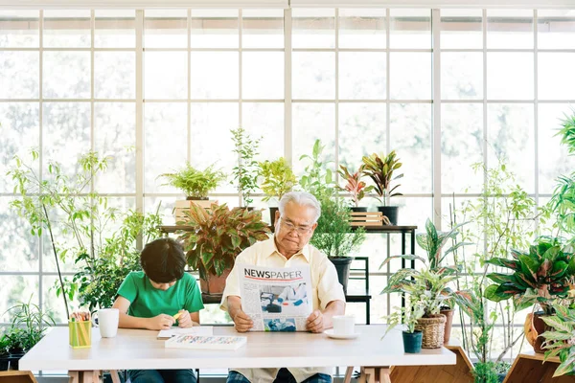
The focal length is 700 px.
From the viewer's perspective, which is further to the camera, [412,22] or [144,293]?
[412,22]

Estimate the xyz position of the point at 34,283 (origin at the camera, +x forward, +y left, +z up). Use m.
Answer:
(5.05, 1.84, -0.67)

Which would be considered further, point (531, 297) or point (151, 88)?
point (151, 88)

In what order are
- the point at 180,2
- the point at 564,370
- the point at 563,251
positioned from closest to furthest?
the point at 564,370 → the point at 563,251 → the point at 180,2

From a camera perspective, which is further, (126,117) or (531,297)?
(126,117)

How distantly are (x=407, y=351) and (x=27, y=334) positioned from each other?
2.87m

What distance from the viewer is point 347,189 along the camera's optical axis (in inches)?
190

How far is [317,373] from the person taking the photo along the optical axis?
3301 millimetres

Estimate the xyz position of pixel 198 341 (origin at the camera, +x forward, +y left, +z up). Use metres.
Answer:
(2.87, 0.37, -0.62)

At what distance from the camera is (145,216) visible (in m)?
5.00

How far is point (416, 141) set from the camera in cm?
514

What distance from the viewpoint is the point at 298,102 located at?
512 centimetres

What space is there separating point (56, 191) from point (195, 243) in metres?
1.20

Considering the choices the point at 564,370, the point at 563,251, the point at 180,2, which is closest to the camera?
the point at 564,370

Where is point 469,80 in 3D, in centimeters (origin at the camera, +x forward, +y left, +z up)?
(513, -134, 81)

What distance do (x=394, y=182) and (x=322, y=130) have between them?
25.9 inches

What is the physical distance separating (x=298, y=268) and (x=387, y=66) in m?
2.49

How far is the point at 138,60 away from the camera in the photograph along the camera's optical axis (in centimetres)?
504

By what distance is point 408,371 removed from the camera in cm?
448

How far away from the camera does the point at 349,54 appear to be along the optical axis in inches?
201

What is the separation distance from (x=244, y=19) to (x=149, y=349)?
2.98m

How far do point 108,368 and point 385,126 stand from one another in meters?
3.07

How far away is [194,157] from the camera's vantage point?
16.7ft
